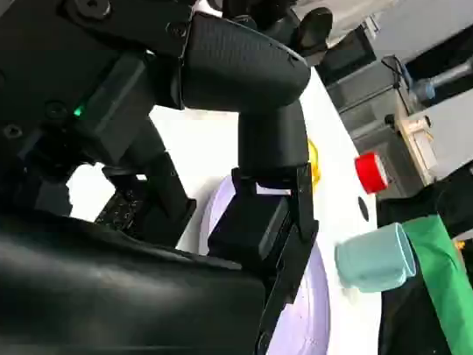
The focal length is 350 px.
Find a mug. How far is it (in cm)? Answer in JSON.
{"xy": [374, 258], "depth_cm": 46.3}
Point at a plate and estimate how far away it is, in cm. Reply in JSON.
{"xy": [304, 345], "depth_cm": 32.9}
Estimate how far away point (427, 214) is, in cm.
148.9
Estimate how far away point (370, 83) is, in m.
2.207
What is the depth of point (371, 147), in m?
2.104
